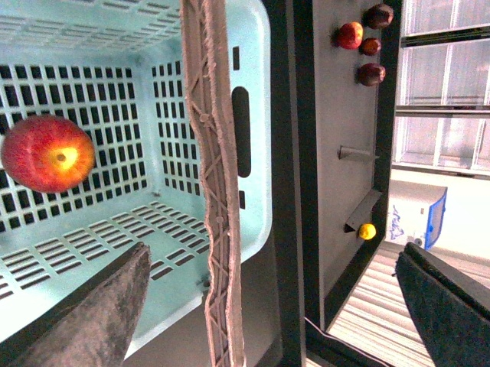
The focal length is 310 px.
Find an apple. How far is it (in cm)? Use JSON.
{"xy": [370, 47], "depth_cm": 105.9}
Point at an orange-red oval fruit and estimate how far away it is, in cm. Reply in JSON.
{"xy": [48, 153], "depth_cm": 29.5}
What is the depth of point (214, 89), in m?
0.123
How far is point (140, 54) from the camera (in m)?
0.396
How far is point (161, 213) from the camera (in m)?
0.427
